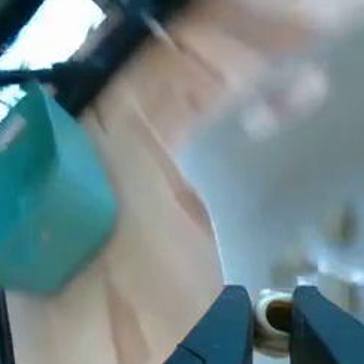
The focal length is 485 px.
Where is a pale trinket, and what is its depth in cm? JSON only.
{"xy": [270, 319], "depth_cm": 10.0}
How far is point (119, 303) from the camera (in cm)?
38.5
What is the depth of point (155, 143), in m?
0.46
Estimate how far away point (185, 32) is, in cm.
52.6
